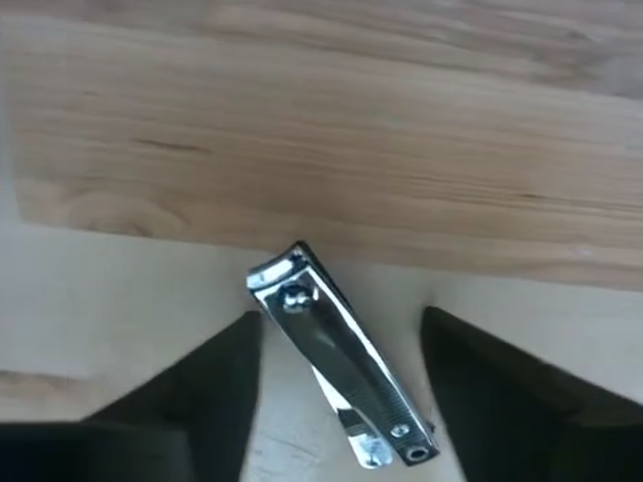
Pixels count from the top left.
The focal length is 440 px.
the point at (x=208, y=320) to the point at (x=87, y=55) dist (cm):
5.9
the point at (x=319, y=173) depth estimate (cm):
8.6
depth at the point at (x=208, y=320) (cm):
10.1
